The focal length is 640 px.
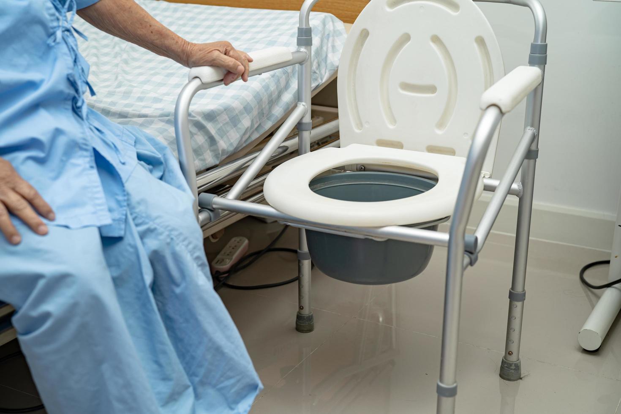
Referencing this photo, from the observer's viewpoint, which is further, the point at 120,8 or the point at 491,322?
the point at 491,322

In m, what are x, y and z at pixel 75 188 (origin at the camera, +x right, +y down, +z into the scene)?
(-0.32, -0.03, 0.88)

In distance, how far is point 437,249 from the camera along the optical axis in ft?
6.97

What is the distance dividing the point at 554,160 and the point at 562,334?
0.66 metres

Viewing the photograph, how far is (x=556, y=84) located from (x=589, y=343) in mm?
846

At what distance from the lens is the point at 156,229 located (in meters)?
0.91

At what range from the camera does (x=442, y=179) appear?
1.22 metres

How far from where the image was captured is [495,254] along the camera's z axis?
2055mm

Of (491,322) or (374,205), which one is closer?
(374,205)

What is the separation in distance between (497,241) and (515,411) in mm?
885

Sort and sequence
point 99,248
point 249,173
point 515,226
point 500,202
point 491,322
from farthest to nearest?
point 515,226, point 491,322, point 249,173, point 500,202, point 99,248

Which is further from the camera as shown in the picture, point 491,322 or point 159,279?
point 491,322

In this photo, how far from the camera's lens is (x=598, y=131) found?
1.96m

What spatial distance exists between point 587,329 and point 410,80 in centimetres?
72

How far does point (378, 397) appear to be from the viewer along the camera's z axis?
1391mm

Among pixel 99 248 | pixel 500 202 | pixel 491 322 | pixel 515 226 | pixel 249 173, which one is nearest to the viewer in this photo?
pixel 99 248

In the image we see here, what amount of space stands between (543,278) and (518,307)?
0.54 meters

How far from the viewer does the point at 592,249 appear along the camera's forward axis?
204 cm

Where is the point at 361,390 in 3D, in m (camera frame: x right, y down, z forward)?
(0.11, 0.41, 1.42)

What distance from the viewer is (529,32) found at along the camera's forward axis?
1.97 metres

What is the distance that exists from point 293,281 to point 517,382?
0.71 meters

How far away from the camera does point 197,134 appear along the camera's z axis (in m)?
1.31

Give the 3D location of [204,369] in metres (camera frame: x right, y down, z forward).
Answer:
(-0.16, 0.24, 0.95)
